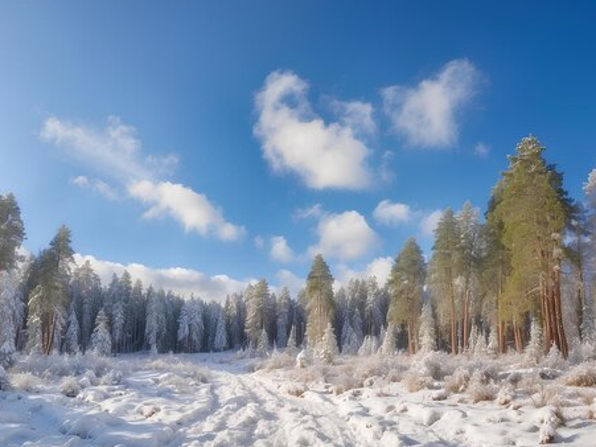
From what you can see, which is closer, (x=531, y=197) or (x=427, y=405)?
(x=427, y=405)

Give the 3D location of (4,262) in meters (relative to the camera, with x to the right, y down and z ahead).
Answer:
(-22.33, 2.97, 30.17)

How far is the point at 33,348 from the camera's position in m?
36.5

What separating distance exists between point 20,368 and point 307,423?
1448 centimetres

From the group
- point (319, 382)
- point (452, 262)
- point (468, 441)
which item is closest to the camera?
point (468, 441)

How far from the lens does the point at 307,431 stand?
9.74m

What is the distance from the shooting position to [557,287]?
70.5 ft

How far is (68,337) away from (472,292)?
57.0 m

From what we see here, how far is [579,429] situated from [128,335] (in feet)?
265

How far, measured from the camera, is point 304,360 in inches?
1106

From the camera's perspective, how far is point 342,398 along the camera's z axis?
14870mm

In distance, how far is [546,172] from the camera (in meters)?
22.3

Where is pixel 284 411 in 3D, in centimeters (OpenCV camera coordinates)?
(-43, 577, 1274)

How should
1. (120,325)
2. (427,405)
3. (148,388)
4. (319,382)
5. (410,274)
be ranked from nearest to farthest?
(427,405)
(148,388)
(319,382)
(410,274)
(120,325)

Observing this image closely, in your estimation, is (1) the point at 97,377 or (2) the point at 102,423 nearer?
(2) the point at 102,423

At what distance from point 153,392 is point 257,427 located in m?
6.38

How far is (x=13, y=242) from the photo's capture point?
30572mm

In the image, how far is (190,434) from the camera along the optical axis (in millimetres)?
9440

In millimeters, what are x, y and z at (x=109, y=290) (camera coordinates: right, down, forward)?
(-35373, 12473, 75396)

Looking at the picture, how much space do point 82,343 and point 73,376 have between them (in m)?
61.6

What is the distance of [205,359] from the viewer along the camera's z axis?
6404cm

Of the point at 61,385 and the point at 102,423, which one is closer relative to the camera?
the point at 102,423

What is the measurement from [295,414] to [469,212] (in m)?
29.3
